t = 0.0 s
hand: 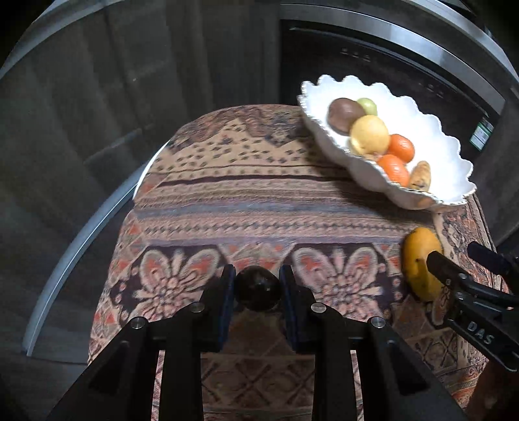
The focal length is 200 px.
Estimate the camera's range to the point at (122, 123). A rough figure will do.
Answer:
about 243 millimeters
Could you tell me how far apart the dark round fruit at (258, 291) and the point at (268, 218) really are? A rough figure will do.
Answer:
about 100 millimeters
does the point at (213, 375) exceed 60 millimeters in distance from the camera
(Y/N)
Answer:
Y
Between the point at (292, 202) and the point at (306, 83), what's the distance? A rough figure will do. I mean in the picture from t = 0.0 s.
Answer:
about 183 millimeters
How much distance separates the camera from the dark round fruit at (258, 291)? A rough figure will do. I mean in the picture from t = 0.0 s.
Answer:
about 106 millimeters
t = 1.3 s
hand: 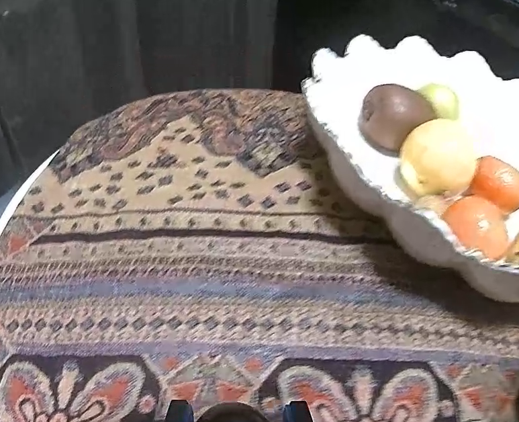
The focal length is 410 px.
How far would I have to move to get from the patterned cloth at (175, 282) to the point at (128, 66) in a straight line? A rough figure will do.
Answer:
about 307 millimeters
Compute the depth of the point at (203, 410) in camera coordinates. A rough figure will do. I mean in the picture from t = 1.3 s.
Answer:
about 173 millimeters
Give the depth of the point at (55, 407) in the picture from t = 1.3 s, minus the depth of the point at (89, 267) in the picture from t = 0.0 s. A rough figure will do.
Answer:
-121 millimeters
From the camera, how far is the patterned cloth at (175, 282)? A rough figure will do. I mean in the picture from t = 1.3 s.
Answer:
about 227 millimeters
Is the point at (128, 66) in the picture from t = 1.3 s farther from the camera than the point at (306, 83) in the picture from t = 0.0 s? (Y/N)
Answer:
Y
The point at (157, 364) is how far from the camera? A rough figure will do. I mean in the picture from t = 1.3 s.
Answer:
about 190 millimeters
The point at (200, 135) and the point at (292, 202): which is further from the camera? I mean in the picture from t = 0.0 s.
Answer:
the point at (200, 135)
